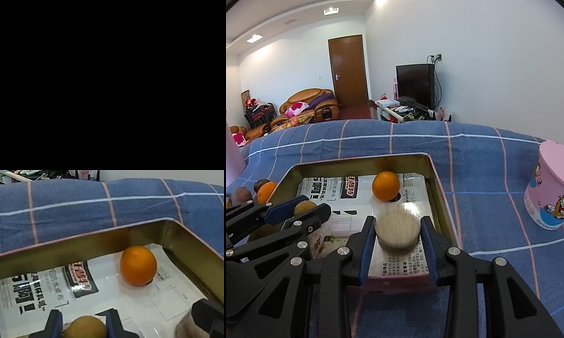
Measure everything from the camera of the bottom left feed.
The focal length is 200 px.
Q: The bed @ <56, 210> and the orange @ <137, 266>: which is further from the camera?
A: bed
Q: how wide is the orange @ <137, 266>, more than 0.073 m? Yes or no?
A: No.
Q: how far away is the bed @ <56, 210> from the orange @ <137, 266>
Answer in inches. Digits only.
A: 4.3
